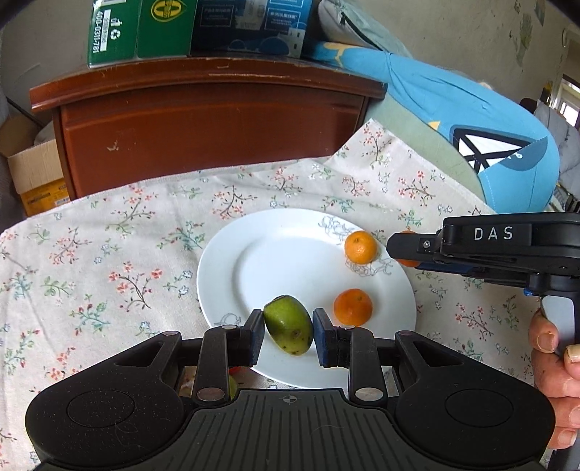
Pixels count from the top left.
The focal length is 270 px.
What distance separates the white plate at column 225, row 253 from pixel column 153, row 107 in millimetres? Answer: 186 millimetres
What's the distance from my viewpoint to the flowered cloth at column 108, row 236 in millimetres? Answer: 243 millimetres
Quick one: depth of the green fruit at column 289, row 329 in millimetres? Answer: 139 millimetres
Seen from the camera, which is farther off, the white plate at column 225, row 253 or the wooden cabinet at column 203, row 120? Answer: The wooden cabinet
I'd like the distance from the camera to pixel column 284, row 355. Report lengths in millimetres. Answer: 185 millimetres
